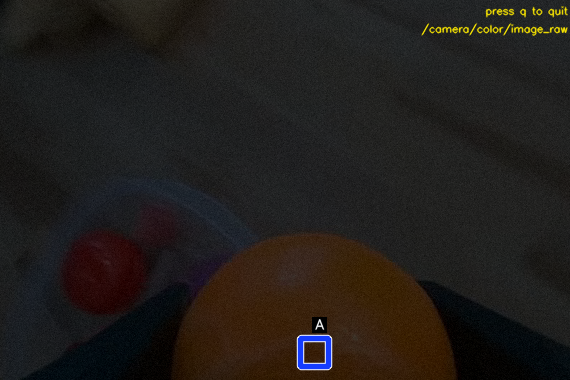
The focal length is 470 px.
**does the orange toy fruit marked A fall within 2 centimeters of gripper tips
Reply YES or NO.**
NO.

